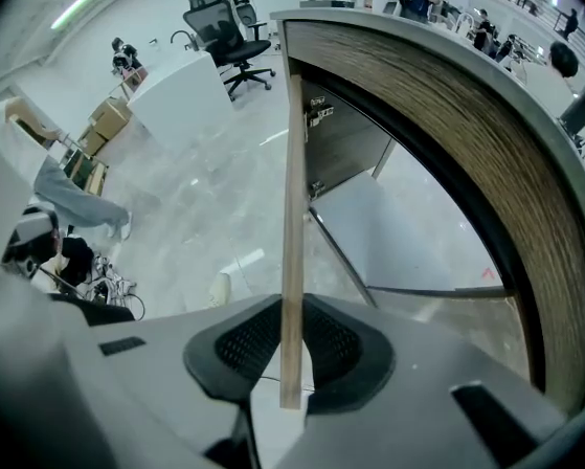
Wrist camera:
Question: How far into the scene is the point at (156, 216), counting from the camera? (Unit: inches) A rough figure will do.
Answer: 38 in

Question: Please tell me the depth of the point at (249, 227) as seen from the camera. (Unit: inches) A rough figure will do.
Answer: 33 in

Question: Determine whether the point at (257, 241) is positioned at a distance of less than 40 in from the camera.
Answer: yes

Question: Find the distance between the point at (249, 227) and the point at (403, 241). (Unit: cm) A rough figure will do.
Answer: 73 cm

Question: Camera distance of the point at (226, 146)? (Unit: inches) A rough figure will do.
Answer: 41 in

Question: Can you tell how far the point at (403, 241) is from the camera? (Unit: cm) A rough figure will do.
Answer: 52 cm

